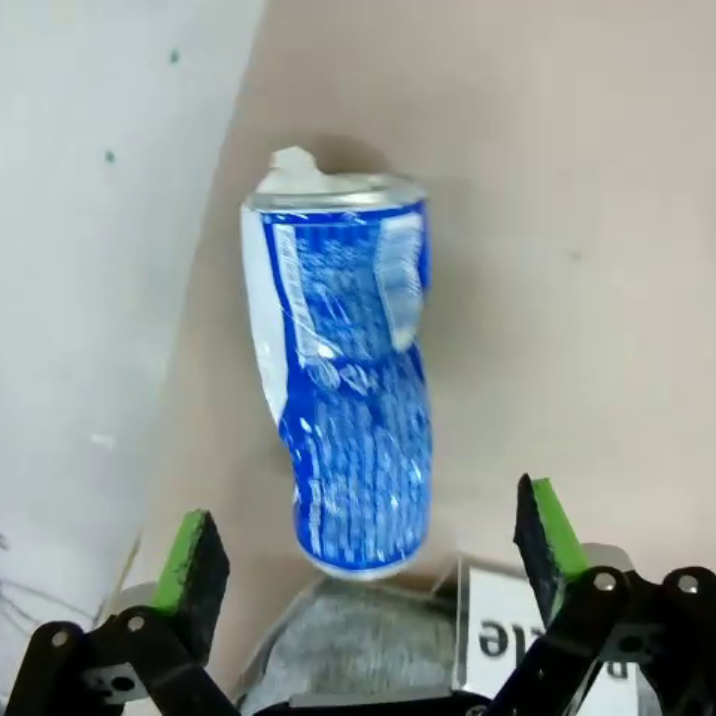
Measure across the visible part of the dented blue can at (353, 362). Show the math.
True size ≈ 4.9 cm
Opposite edges: (256, 363), (420, 362)
Size in the image = sqrt((420 - 256)^2 + (363 - 362)^2) = 164 px
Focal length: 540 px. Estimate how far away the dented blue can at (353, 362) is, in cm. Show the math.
Depth = focal length * true size / size in the image = 540 * 4.9 / 164 = 16.1 cm
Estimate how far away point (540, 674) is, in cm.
7.2
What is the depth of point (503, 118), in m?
0.17
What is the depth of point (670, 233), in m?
0.18
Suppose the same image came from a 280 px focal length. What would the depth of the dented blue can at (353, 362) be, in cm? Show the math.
Depth = focal length * true size / size in the image = 280 * 4.9 / 164 = 8.4 cm
